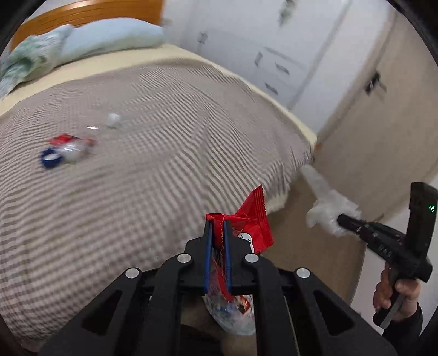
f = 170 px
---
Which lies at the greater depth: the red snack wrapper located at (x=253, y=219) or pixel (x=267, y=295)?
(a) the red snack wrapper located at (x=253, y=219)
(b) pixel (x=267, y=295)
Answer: a
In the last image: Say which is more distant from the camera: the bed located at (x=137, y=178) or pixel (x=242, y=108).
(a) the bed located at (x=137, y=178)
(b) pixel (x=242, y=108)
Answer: b
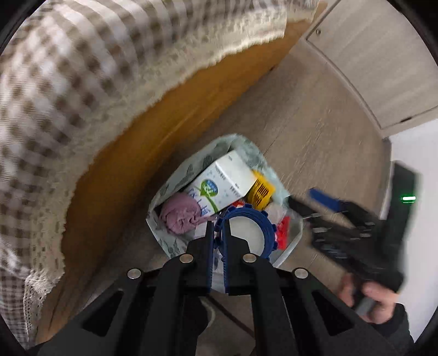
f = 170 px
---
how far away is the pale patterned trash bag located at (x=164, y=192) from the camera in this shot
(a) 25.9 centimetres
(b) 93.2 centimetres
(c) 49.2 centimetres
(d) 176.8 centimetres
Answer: a
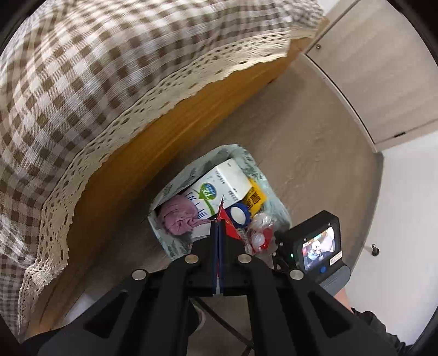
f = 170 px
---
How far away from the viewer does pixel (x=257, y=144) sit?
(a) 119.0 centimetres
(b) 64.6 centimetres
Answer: b
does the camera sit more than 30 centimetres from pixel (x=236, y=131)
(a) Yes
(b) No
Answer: a
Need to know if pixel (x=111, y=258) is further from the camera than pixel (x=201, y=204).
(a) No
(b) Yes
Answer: b
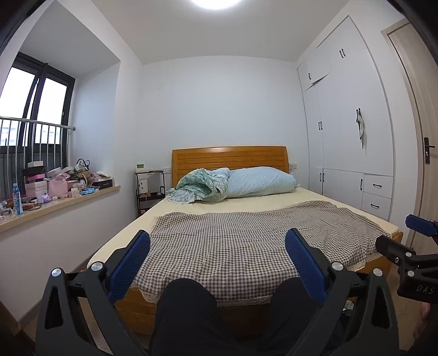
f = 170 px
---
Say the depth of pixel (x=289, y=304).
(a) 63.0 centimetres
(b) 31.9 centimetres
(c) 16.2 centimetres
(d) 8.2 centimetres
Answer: b
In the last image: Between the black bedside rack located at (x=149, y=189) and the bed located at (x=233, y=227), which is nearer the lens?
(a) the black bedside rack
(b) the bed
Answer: b
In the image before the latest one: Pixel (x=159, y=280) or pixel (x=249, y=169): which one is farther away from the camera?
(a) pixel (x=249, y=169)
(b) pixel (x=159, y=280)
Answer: a
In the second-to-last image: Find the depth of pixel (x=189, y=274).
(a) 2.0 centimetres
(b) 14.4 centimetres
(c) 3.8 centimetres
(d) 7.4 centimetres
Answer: d
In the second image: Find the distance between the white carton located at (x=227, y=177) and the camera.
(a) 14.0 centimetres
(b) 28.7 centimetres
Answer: b
